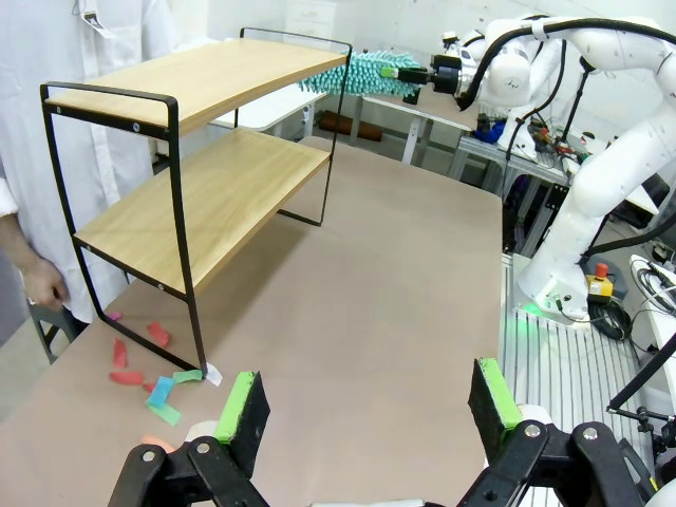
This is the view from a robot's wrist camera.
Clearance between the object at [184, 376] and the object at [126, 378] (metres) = 0.042
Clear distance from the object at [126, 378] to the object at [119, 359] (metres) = 0.013
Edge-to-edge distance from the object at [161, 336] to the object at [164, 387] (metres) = 0.055
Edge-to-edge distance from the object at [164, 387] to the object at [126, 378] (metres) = 0.021
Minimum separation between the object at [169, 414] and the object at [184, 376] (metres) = 0.038
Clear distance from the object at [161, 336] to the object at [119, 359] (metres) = 0.044
